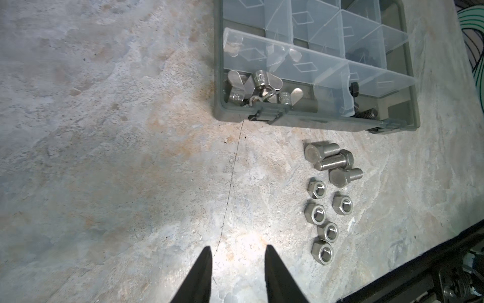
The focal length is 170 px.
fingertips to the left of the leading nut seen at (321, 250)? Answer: yes
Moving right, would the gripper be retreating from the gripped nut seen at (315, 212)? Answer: no
